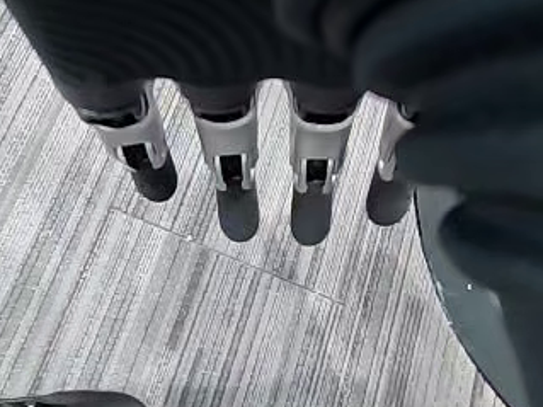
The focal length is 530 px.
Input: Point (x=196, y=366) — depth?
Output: 0.544 metres from the camera.
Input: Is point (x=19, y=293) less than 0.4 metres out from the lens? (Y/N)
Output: N.
